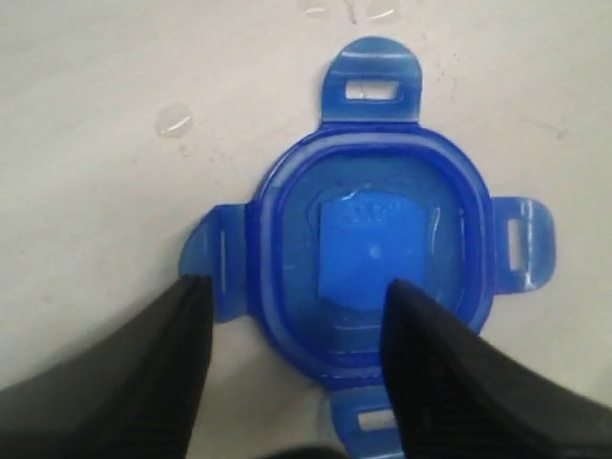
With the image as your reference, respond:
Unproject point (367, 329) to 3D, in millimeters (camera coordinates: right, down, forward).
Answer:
(20, 39, 150)

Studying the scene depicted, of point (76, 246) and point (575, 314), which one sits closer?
point (76, 246)

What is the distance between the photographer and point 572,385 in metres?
0.17

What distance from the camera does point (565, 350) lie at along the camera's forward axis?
16.7cm

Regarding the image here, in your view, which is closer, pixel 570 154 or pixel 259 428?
pixel 259 428

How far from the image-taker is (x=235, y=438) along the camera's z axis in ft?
0.46

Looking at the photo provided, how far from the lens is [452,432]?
7.4 cm

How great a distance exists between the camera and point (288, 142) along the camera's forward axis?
0.15 m

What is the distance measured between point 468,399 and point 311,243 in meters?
0.08

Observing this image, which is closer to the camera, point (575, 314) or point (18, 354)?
point (18, 354)

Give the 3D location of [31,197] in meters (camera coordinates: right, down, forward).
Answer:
(-0.076, -0.003, 0.133)

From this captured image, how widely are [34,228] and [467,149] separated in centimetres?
13.7

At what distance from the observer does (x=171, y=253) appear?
14.0 centimetres

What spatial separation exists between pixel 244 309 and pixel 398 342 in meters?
0.05

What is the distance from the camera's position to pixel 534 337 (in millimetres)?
164

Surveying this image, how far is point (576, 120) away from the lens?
172 millimetres

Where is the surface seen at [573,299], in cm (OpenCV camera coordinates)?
(9.5, 3.2, 16.9)

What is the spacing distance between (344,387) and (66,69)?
0.13m

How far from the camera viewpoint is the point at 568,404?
0.07 meters

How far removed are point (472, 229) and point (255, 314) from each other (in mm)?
76

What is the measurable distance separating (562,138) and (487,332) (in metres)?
0.07
